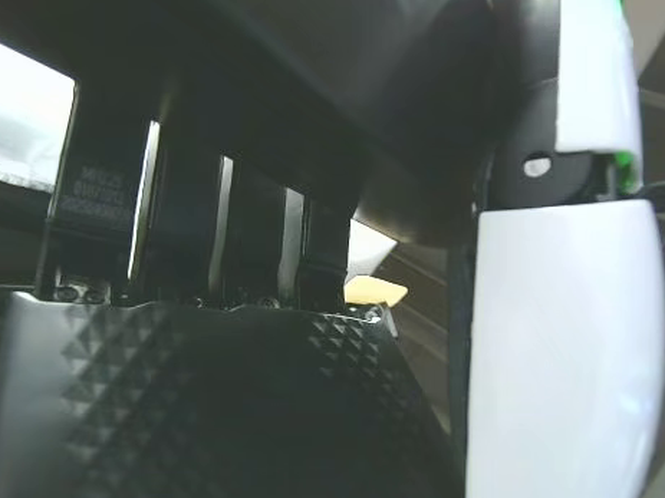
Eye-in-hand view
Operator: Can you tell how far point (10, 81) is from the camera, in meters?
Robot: About 0.304 meters.
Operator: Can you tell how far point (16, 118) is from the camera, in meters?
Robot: About 0.317 meters.
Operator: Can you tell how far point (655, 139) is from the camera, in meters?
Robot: About 1.653 meters.
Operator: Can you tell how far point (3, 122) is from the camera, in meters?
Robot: About 0.313 meters.
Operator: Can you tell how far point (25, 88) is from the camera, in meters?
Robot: About 0.311 meters.
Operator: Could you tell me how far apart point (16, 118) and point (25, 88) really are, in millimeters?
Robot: About 21 millimeters.
